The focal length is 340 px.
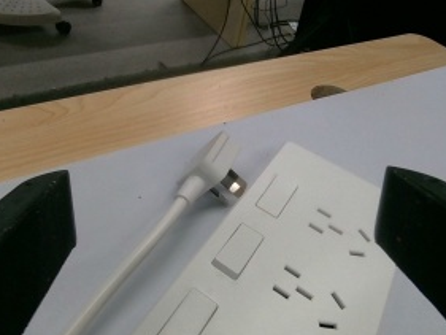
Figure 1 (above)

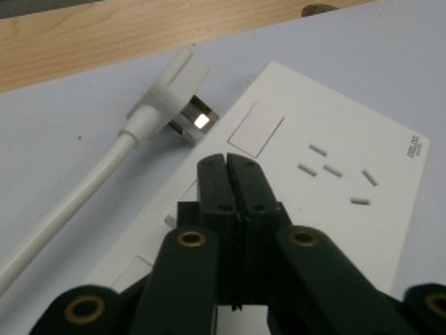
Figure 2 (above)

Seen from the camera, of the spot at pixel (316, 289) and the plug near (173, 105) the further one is the plug near (173, 105).
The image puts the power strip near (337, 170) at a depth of 0.145m.
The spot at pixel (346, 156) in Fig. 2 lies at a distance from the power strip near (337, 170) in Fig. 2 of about 0.010m.
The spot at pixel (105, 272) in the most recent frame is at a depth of 0.100m.
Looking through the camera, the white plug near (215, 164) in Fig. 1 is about 0.194m away.
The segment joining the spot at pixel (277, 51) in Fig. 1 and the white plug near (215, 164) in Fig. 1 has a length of 1.629m.
